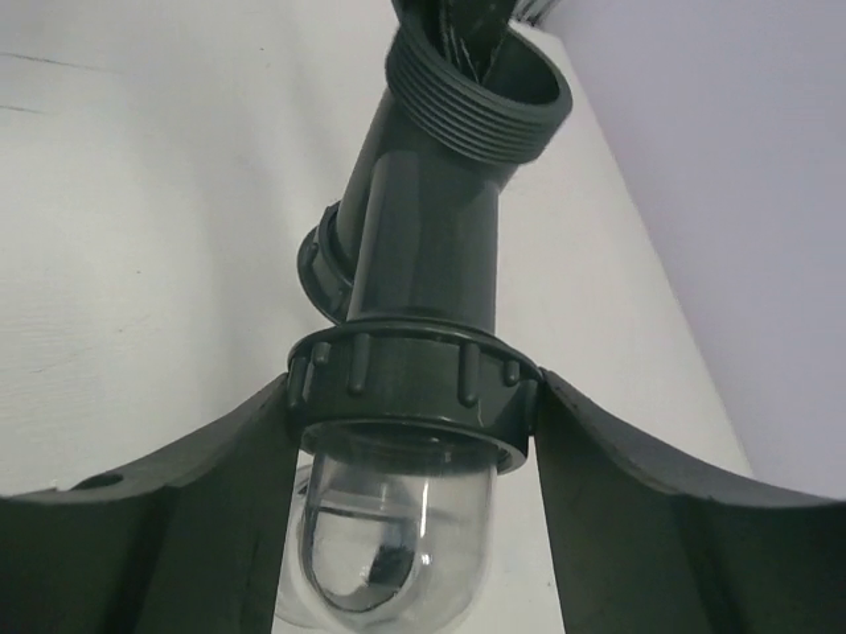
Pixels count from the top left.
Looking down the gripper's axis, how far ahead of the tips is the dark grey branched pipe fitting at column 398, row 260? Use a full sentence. The axial distance from the jaws to the dark grey branched pipe fitting at column 398, row 260 is 2.5 cm.
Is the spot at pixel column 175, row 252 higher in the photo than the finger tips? Yes.
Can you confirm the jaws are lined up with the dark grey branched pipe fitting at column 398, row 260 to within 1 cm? no
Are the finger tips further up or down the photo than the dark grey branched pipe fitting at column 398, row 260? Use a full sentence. In the photo, the finger tips appear further down.
